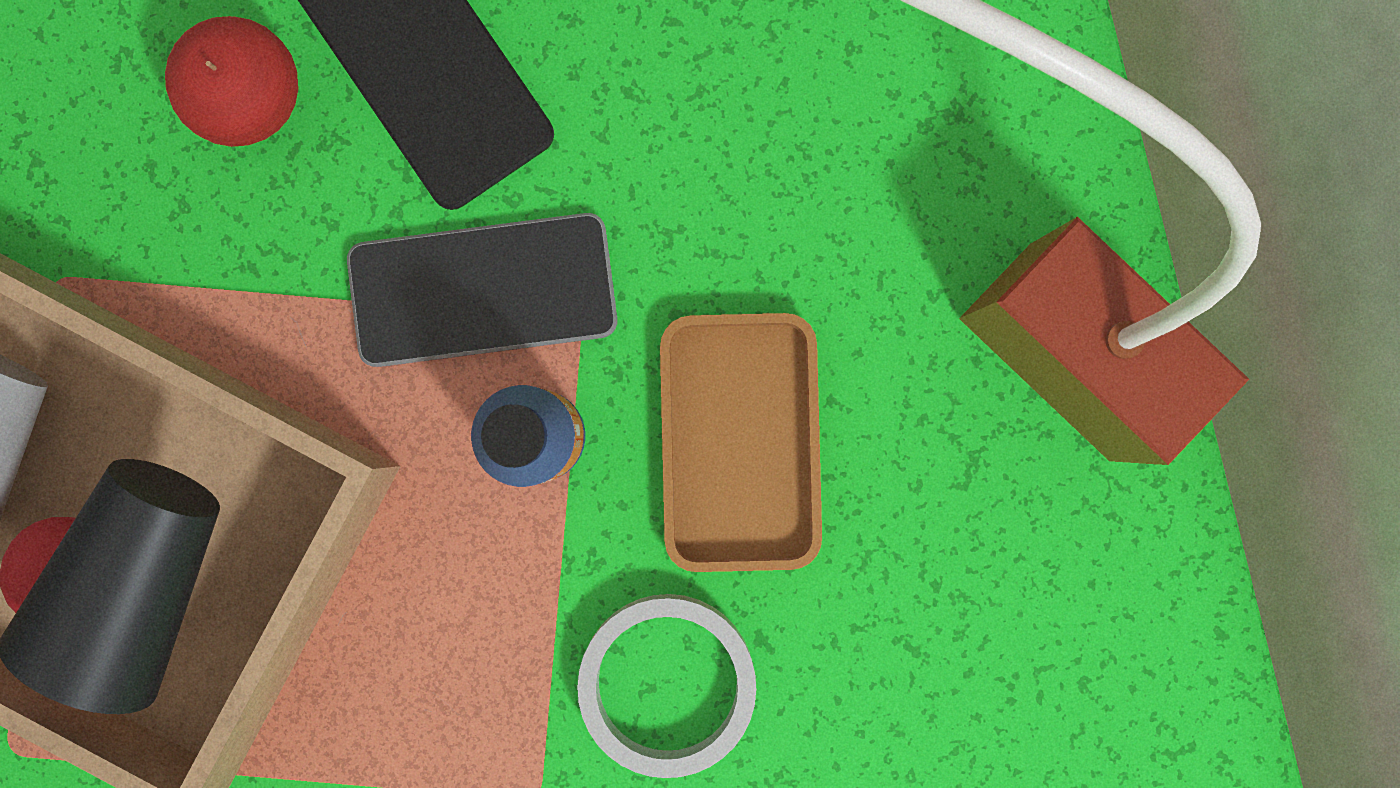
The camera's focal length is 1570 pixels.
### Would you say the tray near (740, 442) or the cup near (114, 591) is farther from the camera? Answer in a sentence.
That would be the tray.

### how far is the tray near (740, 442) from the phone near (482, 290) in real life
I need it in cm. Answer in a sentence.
It comes to 16.4 cm.

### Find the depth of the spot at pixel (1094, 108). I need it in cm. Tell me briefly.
Roughly 87.0 cm.

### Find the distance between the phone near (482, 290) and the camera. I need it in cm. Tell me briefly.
Roughly 85.7 cm from the viewpoint.

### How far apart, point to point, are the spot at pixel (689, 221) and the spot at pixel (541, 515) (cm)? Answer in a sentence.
It comes to 18.2 cm.

